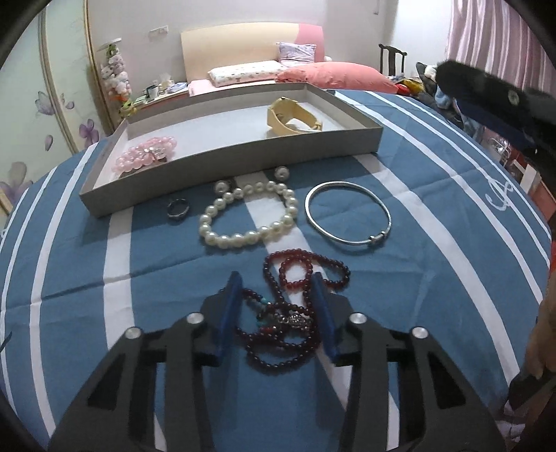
[request] Give the pixel coordinates of a grey tray.
[reply] column 243, row 156
[request] Please give distance of the spot at column 360, row 258 from the spot at column 198, row 226. [millimeters]
[reply] 121 mm
